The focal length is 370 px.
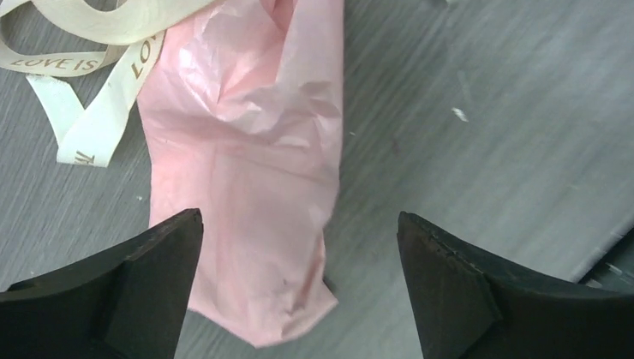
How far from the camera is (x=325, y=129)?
14.0cm

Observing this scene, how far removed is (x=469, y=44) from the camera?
0.594 feet

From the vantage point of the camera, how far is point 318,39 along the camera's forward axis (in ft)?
0.417

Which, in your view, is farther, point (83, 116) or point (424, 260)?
point (83, 116)

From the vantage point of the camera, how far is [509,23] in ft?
0.582

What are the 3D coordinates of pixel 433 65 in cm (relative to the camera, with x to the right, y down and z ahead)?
(5.8, -5.7, 18.5)

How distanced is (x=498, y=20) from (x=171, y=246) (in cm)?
17.6

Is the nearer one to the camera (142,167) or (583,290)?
(583,290)

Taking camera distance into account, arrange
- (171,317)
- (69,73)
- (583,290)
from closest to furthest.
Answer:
(583,290), (171,317), (69,73)

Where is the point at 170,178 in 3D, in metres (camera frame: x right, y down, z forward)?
(-0.073, 0.000, 0.182)

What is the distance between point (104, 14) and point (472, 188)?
18.8 centimetres

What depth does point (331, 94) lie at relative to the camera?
0.445 ft

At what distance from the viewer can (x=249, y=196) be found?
0.161 metres

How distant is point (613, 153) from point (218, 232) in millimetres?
191

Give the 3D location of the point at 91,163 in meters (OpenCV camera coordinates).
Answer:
(-0.118, -0.008, 0.188)

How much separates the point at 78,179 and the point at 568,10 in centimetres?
28.1

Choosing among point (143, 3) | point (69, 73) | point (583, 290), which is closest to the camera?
point (583, 290)

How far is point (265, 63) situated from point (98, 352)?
9.8 cm

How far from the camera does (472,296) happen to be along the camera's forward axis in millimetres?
87

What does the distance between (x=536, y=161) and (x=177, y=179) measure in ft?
0.582

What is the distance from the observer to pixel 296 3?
122mm

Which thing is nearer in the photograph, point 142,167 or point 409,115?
point 409,115

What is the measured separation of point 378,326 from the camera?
0.688ft
